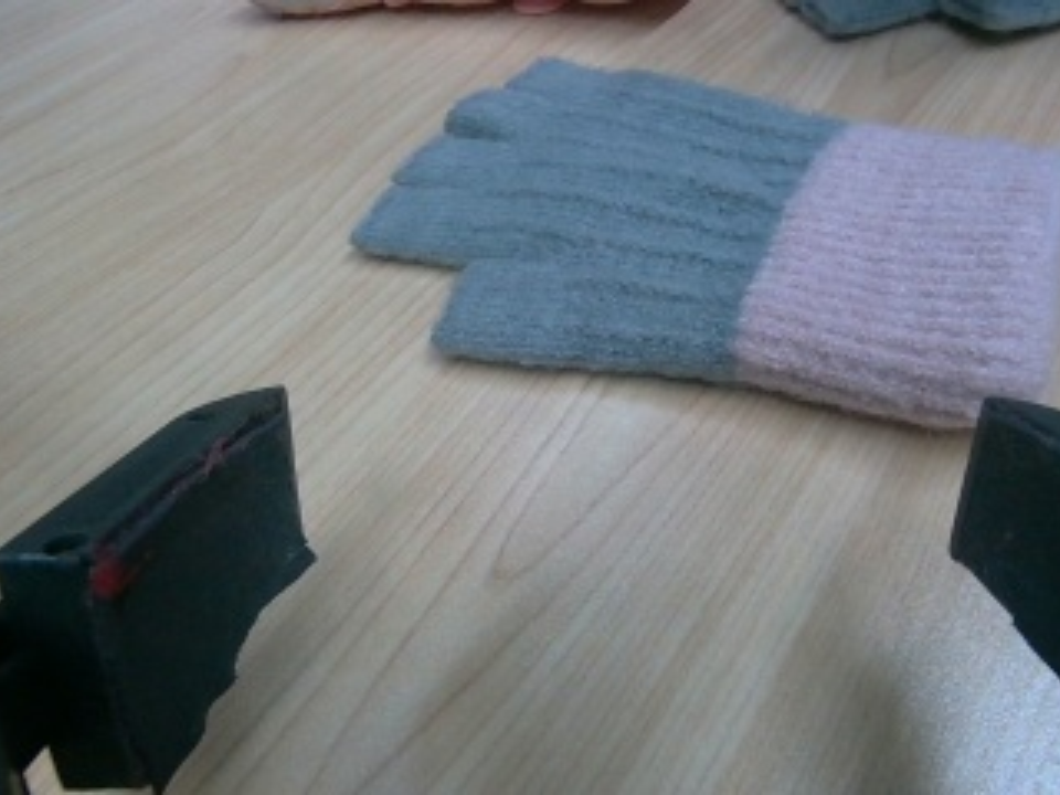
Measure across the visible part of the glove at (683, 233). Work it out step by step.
True size ≈ 15.6 cm
Edges: (389, 190), (1057, 289)
Size in the image = sqrt((1057 - 389)^2 + (289 - 190)^2) = 675 px
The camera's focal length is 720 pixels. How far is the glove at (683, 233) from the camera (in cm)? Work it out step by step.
Depth = focal length * true size / size in the image = 720 * 15.6 / 675 = 16.6 cm
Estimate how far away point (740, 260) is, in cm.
15.3
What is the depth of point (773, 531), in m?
0.126
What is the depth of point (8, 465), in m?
0.158
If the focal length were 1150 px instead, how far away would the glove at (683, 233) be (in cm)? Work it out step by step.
Depth = focal length * true size / size in the image = 1150 * 15.6 / 675 = 26.6 cm
